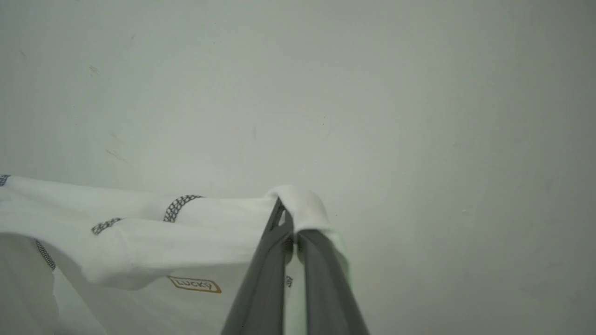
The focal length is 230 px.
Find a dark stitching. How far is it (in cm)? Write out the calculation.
Pixel: (100, 227)
Edge pixels: (92, 232), (116, 217)
Span in pixels = √((116 − 92)² + (232 − 217)²) = 28 px
True span ≈ 2.0 cm
Depth = focal length × true span ÷ span in pixels = 230 × 2.0 ÷ 28 = 16.4 cm
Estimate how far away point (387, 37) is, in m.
0.150
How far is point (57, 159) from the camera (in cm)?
27.3
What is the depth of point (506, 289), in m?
0.183
